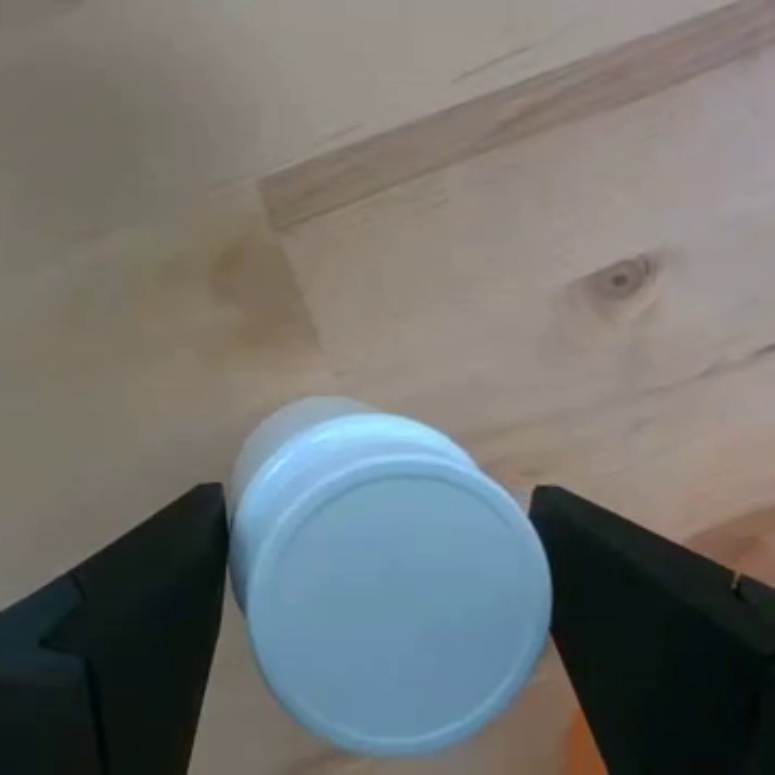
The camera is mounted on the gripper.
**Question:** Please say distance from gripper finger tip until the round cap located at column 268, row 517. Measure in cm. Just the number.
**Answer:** 3.2

